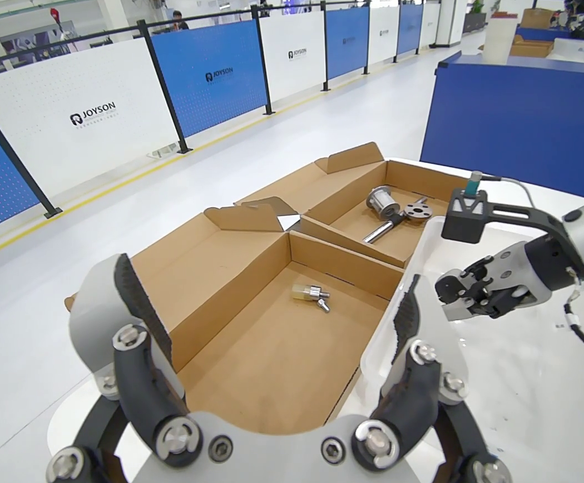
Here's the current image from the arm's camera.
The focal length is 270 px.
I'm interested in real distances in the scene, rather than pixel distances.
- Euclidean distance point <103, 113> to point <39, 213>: 1.04 m
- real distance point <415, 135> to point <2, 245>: 3.69 m
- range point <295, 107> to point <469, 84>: 3.39 m
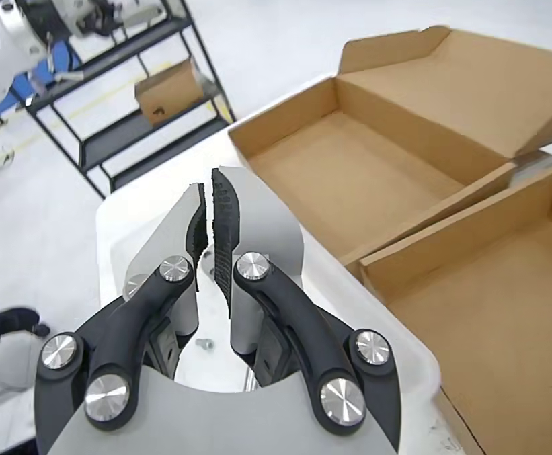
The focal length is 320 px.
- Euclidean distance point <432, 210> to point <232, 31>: 3.33 m
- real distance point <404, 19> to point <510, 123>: 2.23 m
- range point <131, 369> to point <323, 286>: 0.32 m
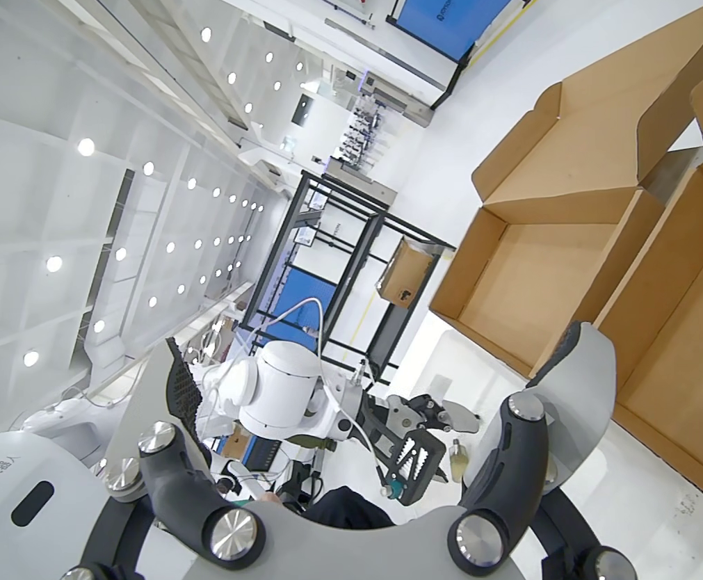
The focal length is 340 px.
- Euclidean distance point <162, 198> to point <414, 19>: 3.92 m
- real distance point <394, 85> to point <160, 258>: 4.12 m
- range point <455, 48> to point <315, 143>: 2.60 m
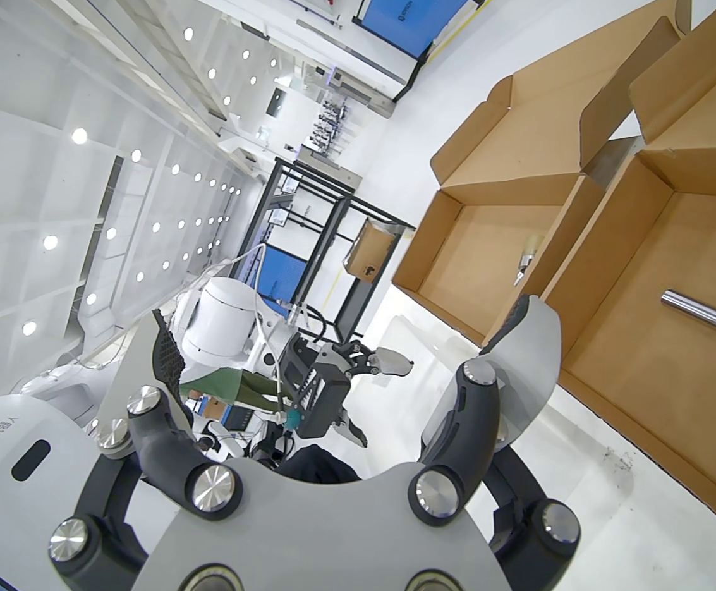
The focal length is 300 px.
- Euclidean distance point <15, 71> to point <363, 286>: 3.71 m
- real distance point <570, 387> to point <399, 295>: 0.47 m
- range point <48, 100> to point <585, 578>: 4.59 m
